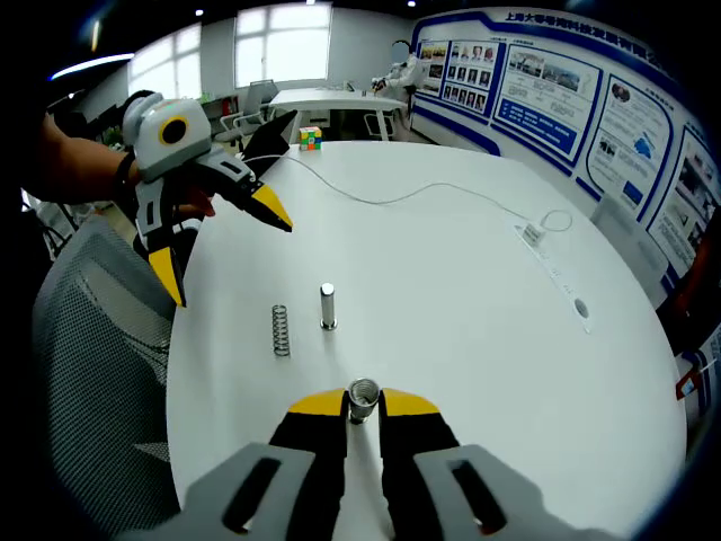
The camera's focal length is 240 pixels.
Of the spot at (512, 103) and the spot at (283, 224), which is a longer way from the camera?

spot at (512, 103)

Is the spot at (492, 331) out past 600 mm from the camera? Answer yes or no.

No

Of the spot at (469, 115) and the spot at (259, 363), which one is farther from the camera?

spot at (469, 115)

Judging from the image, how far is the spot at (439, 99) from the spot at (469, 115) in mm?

763

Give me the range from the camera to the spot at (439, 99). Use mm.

2701

